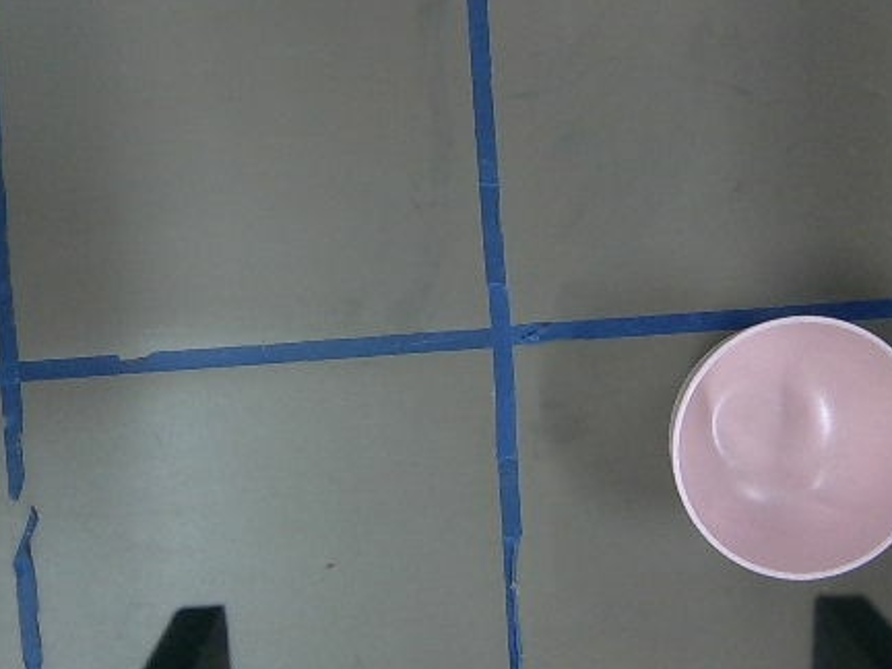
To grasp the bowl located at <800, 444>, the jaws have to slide right.
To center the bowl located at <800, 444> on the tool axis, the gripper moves 0.162 metres right and 0.058 metres down.
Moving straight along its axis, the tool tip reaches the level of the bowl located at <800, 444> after 0.313 metres.
